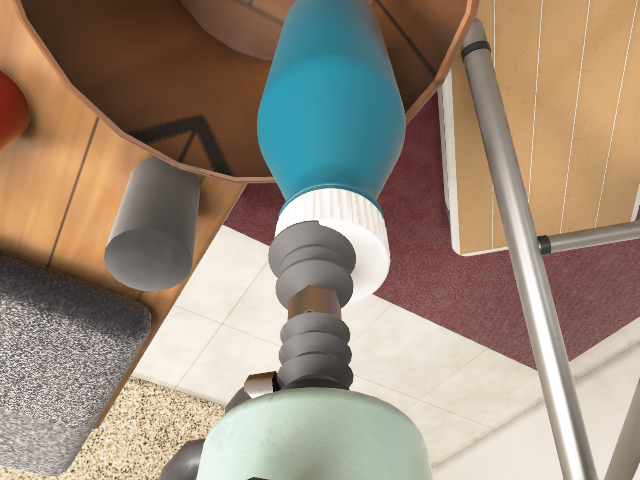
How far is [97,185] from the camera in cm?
47.2

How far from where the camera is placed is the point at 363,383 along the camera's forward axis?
79.22 inches

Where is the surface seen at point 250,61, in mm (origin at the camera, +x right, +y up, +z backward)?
(-59, 150, -377)

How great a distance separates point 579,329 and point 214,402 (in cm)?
161.0

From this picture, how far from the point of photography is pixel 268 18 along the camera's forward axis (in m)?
0.368

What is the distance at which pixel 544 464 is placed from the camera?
6.449 ft

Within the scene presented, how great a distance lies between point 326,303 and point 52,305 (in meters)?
0.508

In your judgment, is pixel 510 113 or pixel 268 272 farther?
pixel 268 272

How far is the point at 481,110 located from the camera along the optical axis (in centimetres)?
86.1

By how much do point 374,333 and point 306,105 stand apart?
1712 millimetres

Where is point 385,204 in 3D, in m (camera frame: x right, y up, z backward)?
(0.206, 0.111, -1.405)

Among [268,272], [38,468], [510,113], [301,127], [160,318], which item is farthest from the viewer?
[268,272]

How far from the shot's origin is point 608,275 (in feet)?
5.235

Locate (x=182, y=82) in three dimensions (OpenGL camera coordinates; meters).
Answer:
(-0.094, 0.108, -0.307)

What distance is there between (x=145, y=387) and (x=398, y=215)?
4.455 ft

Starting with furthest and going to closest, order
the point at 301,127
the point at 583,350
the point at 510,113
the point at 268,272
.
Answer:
the point at 583,350 → the point at 268,272 → the point at 510,113 → the point at 301,127

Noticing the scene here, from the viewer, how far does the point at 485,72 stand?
86.3 centimetres

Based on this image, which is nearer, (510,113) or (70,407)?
(70,407)

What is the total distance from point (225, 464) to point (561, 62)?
117.3 cm

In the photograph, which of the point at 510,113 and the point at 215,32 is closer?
the point at 215,32

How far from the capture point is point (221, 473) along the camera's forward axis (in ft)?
0.210

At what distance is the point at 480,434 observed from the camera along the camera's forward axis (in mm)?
2288

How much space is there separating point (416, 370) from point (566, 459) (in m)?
1.235
